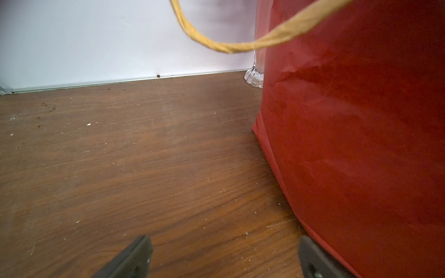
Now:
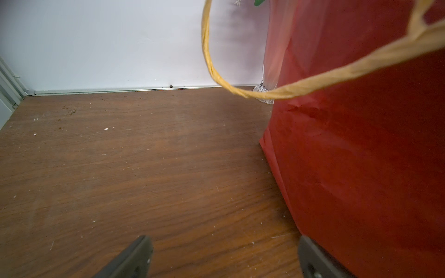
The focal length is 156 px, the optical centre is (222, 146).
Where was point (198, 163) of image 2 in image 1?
[188, 154]
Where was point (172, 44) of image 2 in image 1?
[155, 28]
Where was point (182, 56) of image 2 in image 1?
[167, 42]
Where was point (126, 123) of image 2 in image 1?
[110, 117]
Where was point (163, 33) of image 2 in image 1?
[143, 17]
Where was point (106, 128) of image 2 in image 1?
[88, 124]
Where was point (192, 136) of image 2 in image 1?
[181, 127]
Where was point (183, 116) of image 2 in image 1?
[171, 106]
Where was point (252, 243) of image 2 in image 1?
[246, 234]
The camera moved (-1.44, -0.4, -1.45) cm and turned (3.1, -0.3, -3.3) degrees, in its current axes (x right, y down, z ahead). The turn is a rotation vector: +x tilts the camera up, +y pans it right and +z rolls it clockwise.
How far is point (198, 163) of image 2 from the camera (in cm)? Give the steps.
Same point in image 1: (188, 154)
Lens distortion: small
Corrected for the turn = (188, 154) rotated by (-3.1, 0.3, 3.3) degrees = (188, 161)
Disparity in x = 188 − 198 = -10 px
Pixels from centre = 188 − 222 = -34 px
Depth = (focal length × move right − pixels from centre × move ahead) ÷ disparity = (156 × (-1.44) − (-34) × (-1.45)) ÷ (-10) = (-224.64 − 49.3) ÷ (-10) = -273.94 ÷ (-10) = 27.4 cm
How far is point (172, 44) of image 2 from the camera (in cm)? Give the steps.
Same point in image 1: (155, 28)
Lens distortion: small, but non-square pixels can throw off triangulation
Depth ≈ 38.8 cm
